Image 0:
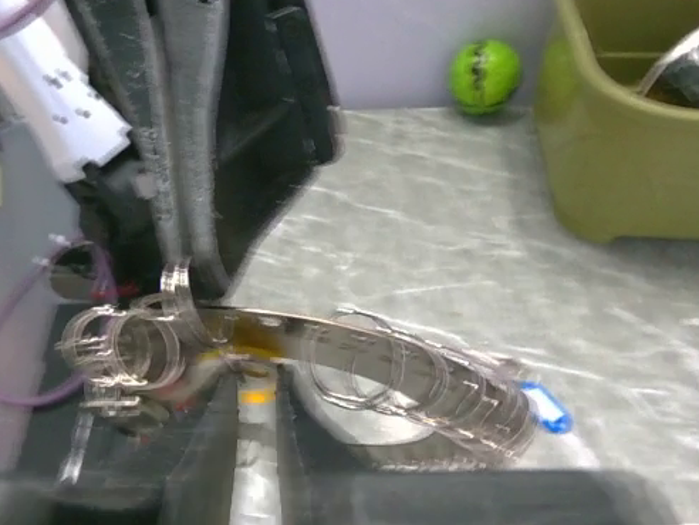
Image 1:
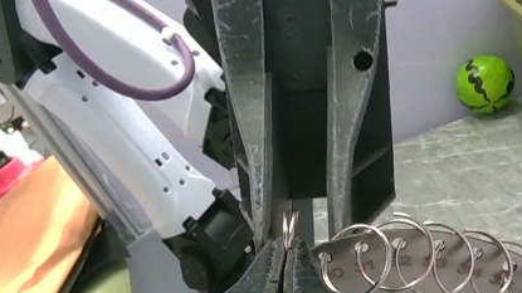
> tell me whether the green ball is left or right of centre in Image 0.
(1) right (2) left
(1)
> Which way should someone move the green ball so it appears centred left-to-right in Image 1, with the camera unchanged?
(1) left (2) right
(1)
